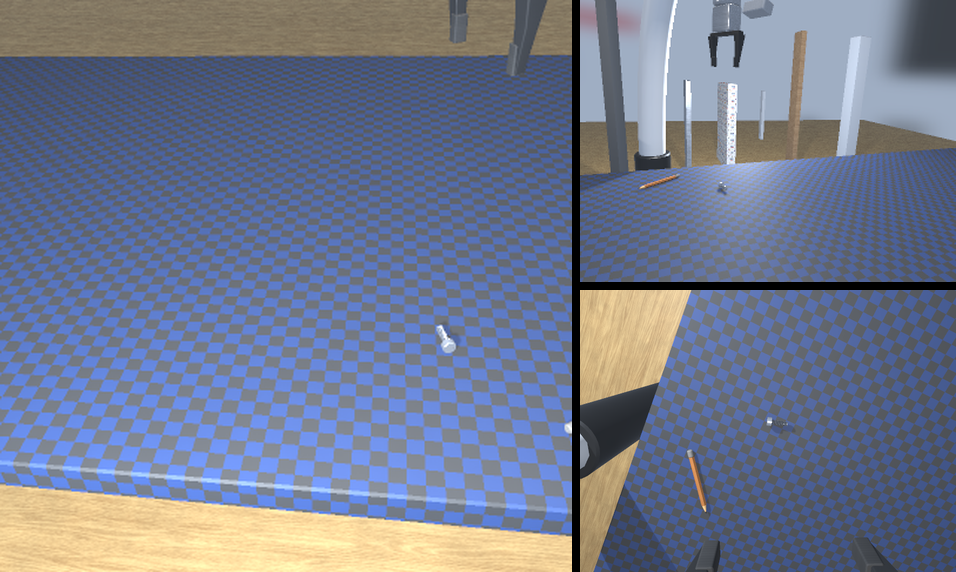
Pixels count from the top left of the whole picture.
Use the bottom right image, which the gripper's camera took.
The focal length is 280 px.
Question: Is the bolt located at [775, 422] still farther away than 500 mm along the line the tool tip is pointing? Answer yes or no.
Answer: no

